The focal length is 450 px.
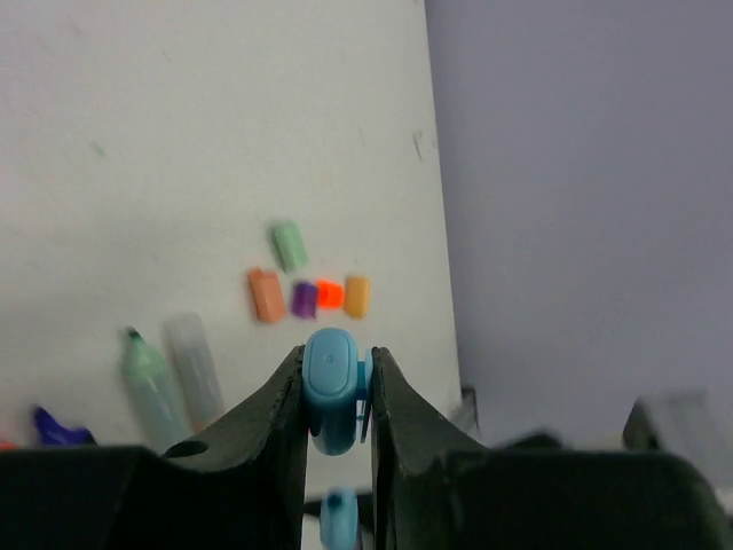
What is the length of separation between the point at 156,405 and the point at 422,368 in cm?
43.1

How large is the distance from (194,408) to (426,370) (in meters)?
0.42

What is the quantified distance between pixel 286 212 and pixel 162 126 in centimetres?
13.1

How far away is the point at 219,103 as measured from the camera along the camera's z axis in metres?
0.34

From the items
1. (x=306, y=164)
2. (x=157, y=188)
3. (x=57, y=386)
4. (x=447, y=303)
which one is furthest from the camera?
(x=447, y=303)

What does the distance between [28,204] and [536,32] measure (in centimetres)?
74.2

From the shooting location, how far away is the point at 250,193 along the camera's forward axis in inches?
14.23

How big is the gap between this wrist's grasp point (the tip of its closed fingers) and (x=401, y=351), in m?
0.45

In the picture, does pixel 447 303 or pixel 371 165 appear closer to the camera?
pixel 371 165

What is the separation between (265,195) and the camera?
37.6 centimetres

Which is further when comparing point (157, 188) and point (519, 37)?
point (519, 37)

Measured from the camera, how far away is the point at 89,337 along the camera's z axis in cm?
24.6

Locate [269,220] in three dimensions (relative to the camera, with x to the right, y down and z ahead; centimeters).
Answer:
(-8.8, -4.9, 37.9)

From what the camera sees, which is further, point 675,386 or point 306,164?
point 675,386

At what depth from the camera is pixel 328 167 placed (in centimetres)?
46.1

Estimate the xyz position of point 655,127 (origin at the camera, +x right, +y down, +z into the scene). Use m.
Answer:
(0.413, -0.221, 0.647)

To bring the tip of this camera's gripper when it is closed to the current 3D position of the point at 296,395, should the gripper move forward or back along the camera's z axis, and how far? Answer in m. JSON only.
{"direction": "back", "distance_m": 0.046}

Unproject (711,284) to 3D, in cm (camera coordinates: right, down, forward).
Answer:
(48.9, 0.9, 63.8)

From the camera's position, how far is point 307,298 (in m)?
0.40

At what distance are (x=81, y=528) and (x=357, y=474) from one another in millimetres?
492

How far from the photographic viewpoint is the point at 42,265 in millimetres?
228

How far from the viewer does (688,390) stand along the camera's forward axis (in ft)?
2.19

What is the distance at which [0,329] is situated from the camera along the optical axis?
0.21 metres

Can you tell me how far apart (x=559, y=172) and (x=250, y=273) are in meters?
0.56

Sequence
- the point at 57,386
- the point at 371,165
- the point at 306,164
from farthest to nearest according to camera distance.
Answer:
the point at 371,165
the point at 306,164
the point at 57,386

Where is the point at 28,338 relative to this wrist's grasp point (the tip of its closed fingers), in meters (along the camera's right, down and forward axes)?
(-0.165, 0.006, 0.072)

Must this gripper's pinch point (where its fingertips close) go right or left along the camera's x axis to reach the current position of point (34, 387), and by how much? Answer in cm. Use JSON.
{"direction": "left", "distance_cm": 16.2}
